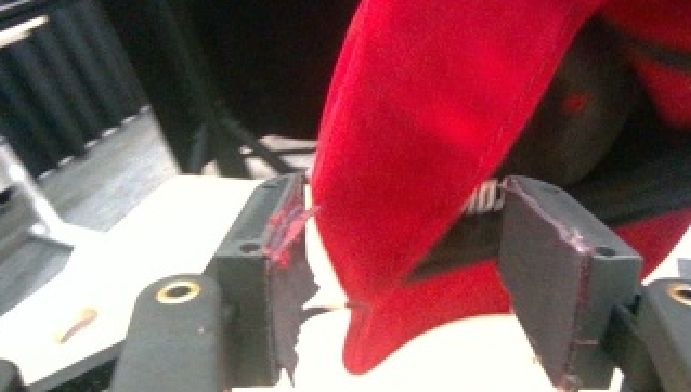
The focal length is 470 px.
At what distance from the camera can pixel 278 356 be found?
3.17 inches

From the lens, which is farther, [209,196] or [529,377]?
[209,196]

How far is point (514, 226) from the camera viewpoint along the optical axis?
0.336ft

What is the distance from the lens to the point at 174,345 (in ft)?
0.197

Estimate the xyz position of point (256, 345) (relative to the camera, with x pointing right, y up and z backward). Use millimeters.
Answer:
(-15, -25, -78)

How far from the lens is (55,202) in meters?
1.995

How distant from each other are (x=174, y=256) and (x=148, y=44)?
3.621 ft

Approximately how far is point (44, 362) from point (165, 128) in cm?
120.5

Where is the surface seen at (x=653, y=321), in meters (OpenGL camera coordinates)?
(0.044, -0.018, -0.065)

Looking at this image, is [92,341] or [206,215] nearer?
[92,341]

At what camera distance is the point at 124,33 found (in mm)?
1367

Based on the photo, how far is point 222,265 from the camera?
75 millimetres

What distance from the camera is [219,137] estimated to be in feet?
5.265

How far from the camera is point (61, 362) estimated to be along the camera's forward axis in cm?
42.9

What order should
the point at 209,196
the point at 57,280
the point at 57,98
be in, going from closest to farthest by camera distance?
the point at 57,280
the point at 209,196
the point at 57,98

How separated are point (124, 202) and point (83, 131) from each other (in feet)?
2.157

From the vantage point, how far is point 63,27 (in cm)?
214.3

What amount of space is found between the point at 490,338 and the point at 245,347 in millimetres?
318

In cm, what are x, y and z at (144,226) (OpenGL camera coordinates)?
(-24.6, -3.7, -58.5)

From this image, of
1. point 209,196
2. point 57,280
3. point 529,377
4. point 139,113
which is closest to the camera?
point 529,377

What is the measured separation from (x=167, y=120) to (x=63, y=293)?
1.114m

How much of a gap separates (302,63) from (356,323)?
1.316 metres

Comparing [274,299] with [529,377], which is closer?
[274,299]
